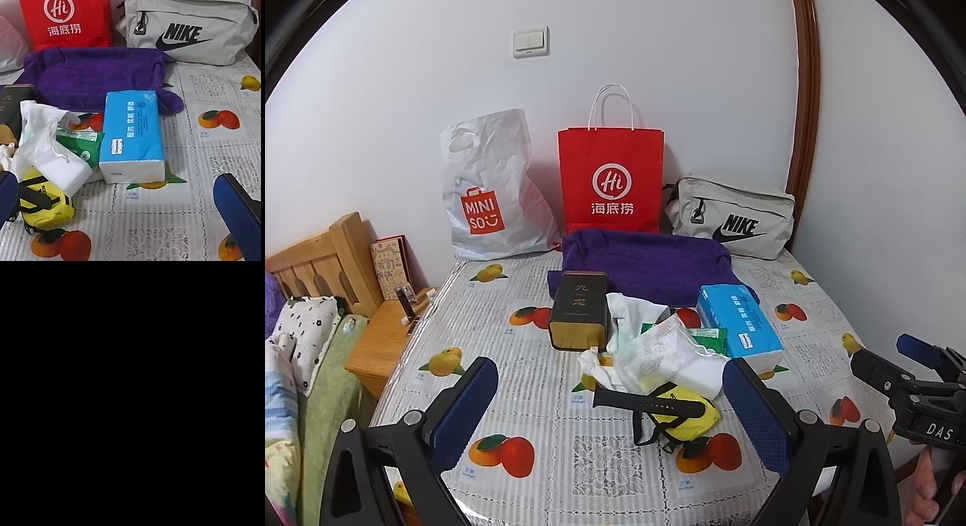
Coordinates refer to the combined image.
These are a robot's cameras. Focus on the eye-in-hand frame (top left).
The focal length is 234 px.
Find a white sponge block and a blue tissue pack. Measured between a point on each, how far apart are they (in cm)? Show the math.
White sponge block: at (65, 171), depth ≈ 28.8 cm
Blue tissue pack: at (132, 134), depth ≈ 32.7 cm
Offset in the image plane ≈ 10.0 cm
Depth offset = 32.7 - 28.8 = 3.9 cm
Distance = √(offset in the image plane² + depth offset²) = √(10.0² + 3.9²) = 10.7 cm
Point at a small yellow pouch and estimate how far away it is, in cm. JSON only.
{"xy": [44, 208], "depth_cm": 27.7}
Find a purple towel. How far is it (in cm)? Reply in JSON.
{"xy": [95, 77], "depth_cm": 55.5}
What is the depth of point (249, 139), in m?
0.36
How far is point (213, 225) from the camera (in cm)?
25.9
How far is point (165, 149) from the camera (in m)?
0.37
